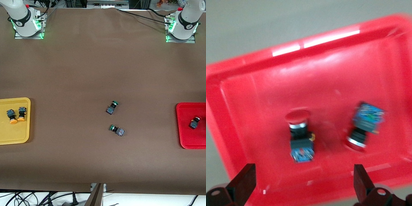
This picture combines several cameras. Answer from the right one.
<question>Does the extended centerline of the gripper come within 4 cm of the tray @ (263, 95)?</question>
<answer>no</answer>
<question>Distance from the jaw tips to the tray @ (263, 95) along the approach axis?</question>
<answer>12.0 cm</answer>
